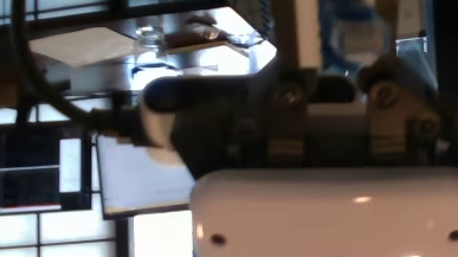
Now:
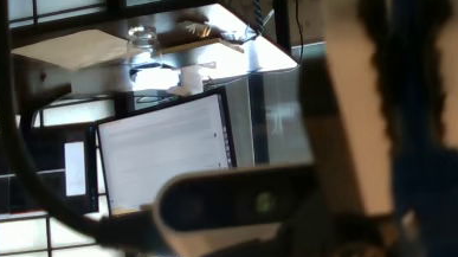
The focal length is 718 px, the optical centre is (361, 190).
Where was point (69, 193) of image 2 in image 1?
[63, 189]
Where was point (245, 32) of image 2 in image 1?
[252, 36]
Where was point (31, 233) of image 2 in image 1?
[23, 229]
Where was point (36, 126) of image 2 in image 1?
[31, 121]
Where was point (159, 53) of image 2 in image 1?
[165, 54]
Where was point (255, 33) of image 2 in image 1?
[261, 38]
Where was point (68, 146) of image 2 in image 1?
[63, 142]
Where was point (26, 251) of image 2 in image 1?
[18, 246]
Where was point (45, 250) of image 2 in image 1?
[35, 246]
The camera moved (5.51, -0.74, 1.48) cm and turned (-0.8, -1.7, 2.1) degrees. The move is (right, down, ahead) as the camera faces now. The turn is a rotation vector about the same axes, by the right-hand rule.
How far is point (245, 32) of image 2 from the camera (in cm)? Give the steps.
Same point in image 1: (252, 36)
Lens distortion: small
With the camera's turn undone = (252, 36) rotated by (0.8, 1.7, -2.1) degrees = (268, 30)
Disparity in x = 268 − 245 = 23 px
Pixels from centre = 268 − 361 = -93 px
Depth = (focal length × move right − pixels from centre × move ahead) ÷ disparity = (718 × 5.51 − (-93) × 1.48) ÷ 23 = (3956.18 − (-137.64)) ÷ 23 = 4093.82 ÷ 23 = 178.0 cm
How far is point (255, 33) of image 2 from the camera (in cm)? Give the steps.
Same point in image 1: (261, 38)
Lens distortion: small
With the camera's turn undone = (261, 38) rotated by (0.8, 1.7, -2.1) degrees = (277, 31)
Disparity in x = 277 − 255 = 22 px
Pixels from centre = 277 − 361 = -84 px
Depth = (focal length × move right − pixels from centre × move ahead) ÷ disparity = (718 × 5.51 − (-84) × 1.48) ÷ 22 = (3956.18 − (-124.32)) ÷ 22 = 4080.5 ÷ 22 = 185.5 cm
